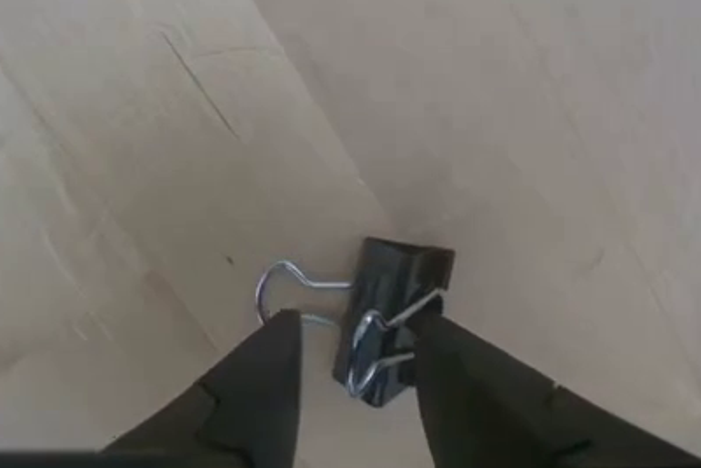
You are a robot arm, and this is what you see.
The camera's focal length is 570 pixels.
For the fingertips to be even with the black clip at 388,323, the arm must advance 10 mm.
